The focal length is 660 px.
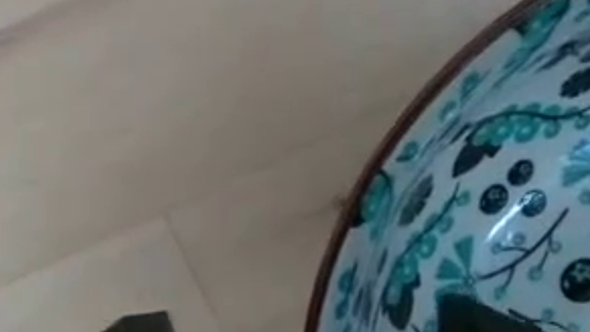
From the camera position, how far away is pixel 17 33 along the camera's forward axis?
128 mm

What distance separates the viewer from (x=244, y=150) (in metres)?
0.133

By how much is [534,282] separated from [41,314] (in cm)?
10.1

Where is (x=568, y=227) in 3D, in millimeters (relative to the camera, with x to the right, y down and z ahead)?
(52, 12, 130)

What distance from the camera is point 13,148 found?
0.130 metres

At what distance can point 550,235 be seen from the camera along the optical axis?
131 millimetres

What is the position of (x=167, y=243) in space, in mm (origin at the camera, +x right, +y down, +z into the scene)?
(-27, 16, 135)

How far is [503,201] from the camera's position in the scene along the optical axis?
12.9 centimetres

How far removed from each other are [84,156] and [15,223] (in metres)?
0.021

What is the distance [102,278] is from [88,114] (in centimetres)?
3.4

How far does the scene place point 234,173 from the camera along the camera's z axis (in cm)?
13.4

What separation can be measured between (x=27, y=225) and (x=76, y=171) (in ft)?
0.052

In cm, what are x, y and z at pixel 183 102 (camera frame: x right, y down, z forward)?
(-2.3, -1.3, 13.2)

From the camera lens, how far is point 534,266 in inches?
5.17

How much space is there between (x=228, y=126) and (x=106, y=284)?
0.138 ft

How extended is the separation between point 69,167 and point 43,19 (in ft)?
0.098

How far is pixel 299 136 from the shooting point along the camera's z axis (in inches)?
5.27

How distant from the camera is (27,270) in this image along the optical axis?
133 mm
